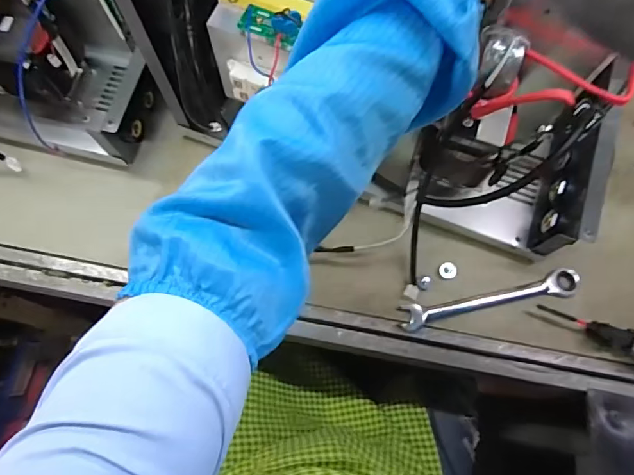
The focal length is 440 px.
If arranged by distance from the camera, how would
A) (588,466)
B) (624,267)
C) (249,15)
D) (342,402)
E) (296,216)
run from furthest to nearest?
(342,402) → (624,267) → (588,466) → (249,15) → (296,216)

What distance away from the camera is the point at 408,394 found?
0.678 m

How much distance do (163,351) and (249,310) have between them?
5.0 centimetres

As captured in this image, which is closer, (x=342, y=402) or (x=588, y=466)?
(x=588, y=466)

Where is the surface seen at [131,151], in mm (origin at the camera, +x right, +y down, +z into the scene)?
(-245, -114, 579)

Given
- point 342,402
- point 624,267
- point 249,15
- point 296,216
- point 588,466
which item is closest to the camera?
point 296,216

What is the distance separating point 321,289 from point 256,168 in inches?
12.85

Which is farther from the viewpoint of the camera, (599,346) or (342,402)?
(342,402)

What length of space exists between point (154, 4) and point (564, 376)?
59.6cm

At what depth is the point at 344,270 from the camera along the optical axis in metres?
0.536

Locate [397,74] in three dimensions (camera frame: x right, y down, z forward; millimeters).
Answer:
(50, -100, 268)

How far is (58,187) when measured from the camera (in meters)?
0.623

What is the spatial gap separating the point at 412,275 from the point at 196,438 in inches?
15.29

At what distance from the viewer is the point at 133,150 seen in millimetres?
579

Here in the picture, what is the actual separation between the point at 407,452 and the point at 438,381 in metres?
0.135

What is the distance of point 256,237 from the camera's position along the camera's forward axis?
0.239m

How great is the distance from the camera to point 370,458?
0.542 metres

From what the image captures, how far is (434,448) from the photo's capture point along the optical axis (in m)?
0.610

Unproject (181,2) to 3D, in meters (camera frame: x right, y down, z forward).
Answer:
(-0.133, -0.229, 0.427)

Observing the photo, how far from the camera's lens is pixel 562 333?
526 millimetres

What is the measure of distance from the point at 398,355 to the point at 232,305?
1.145 ft

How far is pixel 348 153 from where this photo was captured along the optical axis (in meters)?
0.263

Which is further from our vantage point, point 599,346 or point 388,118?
point 599,346
